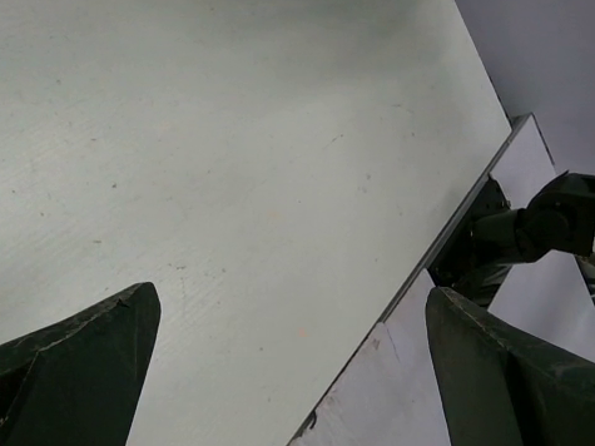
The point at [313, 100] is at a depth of 44.6 centimeters.
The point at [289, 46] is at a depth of 43.8 centimeters.
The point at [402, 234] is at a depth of 49.8 centimeters.
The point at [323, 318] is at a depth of 40.9 centimeters.
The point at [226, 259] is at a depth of 35.7 centimeters.
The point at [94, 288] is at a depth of 29.3 centimeters.
